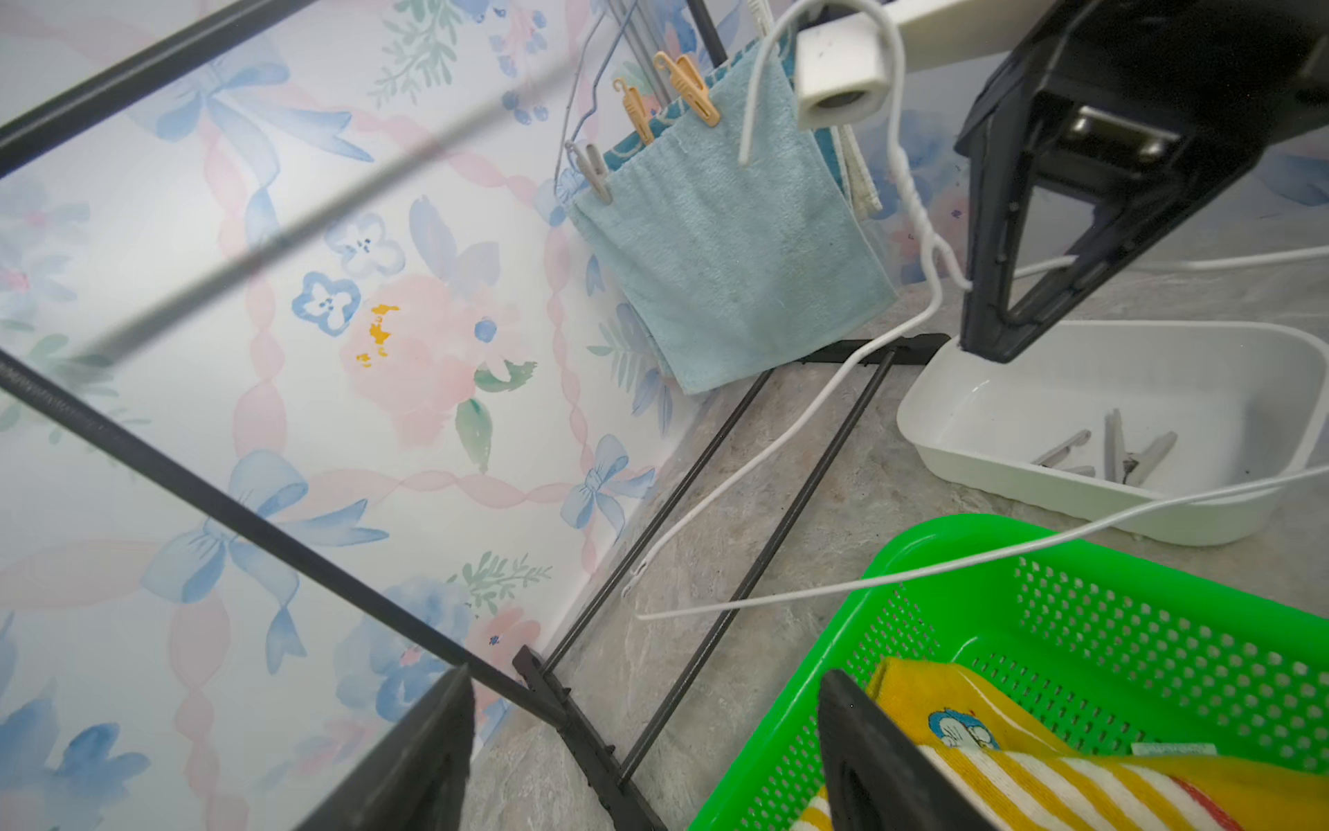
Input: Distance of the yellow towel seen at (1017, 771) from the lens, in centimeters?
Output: 23.4 cm
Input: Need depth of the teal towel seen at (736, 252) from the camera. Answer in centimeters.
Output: 52.6 cm
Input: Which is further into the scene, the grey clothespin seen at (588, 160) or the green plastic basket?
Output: the grey clothespin
